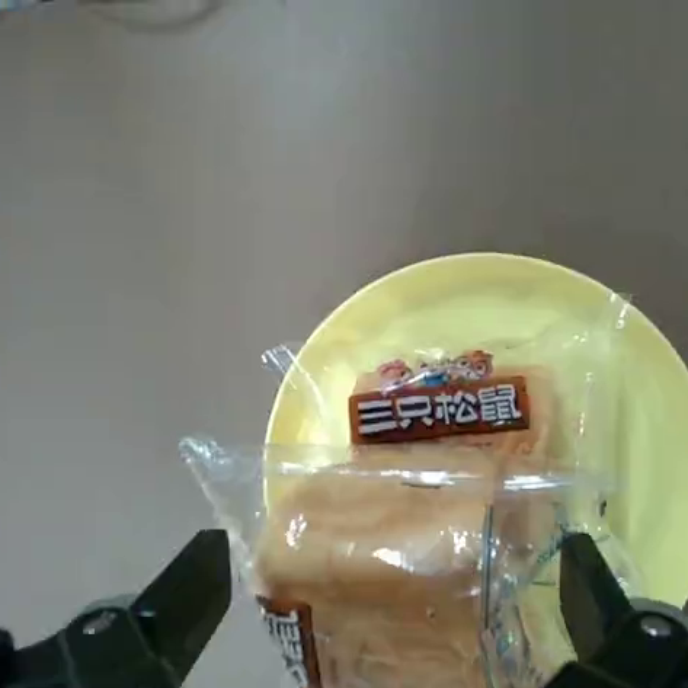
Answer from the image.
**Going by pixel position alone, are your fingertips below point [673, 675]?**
no

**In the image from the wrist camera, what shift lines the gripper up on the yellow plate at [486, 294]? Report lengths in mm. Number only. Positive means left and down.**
-31, -66

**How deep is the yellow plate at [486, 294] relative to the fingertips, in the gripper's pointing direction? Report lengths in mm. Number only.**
91

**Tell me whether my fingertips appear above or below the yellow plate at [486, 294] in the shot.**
below

